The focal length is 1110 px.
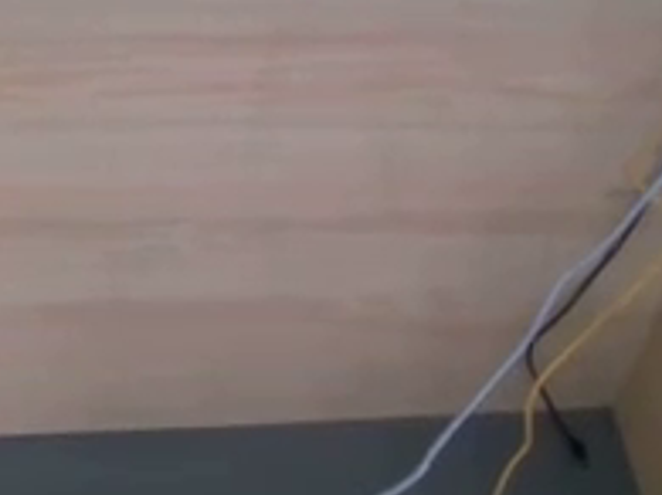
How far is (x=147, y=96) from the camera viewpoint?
33.69 inches

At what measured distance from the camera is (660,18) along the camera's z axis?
87.0 centimetres

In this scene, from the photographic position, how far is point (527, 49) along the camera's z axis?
0.876 meters

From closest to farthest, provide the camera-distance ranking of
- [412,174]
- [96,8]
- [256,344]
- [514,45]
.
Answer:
[96,8] → [514,45] → [412,174] → [256,344]

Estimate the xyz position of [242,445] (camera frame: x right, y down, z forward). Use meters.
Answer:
(-0.089, 0.204, 1.173)

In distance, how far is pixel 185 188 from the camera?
3.056 feet

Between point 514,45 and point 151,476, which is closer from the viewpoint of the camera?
point 514,45

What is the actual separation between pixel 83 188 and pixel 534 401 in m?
0.546

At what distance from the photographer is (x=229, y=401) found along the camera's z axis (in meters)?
1.160

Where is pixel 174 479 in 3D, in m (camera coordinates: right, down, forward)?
(-0.154, 0.232, 1.140)

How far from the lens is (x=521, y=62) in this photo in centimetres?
88.4

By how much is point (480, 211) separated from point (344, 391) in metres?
0.271

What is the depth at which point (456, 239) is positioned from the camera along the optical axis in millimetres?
1025

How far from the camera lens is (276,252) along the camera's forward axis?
1004 millimetres

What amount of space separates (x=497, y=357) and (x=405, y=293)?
0.500ft

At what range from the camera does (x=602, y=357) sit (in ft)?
3.855

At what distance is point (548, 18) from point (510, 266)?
0.277 metres

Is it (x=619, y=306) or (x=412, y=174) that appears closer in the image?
(x=412, y=174)

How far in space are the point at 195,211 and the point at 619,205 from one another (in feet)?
1.218

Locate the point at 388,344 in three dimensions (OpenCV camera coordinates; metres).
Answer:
(0.057, 0.096, 1.121)

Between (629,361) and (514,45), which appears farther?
(629,361)

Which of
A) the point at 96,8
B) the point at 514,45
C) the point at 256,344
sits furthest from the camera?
the point at 256,344

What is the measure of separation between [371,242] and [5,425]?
0.421m
